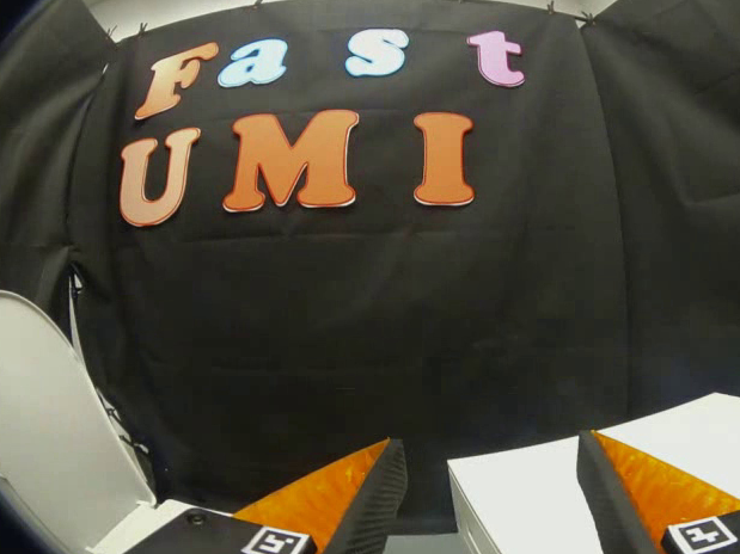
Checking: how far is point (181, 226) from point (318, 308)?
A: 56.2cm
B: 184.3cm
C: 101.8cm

A

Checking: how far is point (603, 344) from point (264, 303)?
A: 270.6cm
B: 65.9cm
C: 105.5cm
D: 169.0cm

C

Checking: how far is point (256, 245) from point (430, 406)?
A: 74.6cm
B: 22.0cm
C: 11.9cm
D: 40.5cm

A

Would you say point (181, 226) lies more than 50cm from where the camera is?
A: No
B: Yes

B

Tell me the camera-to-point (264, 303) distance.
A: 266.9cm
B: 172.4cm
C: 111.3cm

C

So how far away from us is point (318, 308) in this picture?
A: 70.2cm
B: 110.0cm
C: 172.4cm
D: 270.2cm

B

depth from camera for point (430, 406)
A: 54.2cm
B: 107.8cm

B

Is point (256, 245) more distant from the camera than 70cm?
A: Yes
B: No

A

